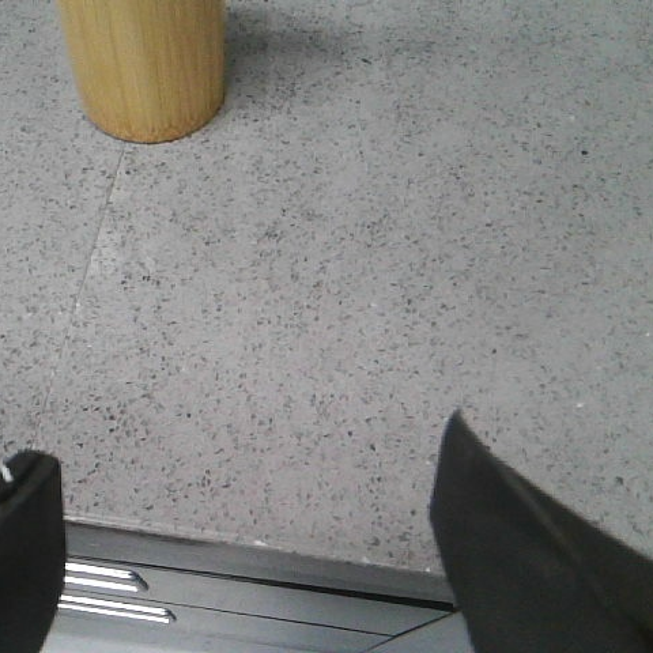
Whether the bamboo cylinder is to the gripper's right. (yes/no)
no
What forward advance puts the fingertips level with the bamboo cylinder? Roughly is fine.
It's 23 centimeters.
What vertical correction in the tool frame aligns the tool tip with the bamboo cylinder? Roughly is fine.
I'd say 7 centimeters up.
